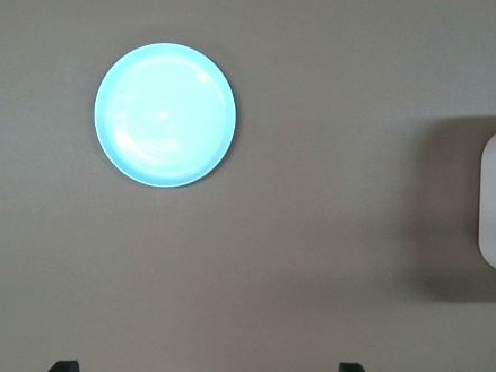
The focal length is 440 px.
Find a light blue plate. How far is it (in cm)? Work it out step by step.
Position in the image: (163, 104)
Edges: (165, 43), (165, 187)
Span in the image = 187 - 43 = 144 px
Physical span ≈ 18.6 cm
Distance from the camera = focal length · physical span / span in the image = 440 · 18.6 / 144 = 56.8 cm
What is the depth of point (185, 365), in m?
0.625
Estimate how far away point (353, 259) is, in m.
0.610
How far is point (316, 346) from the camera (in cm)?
62.2
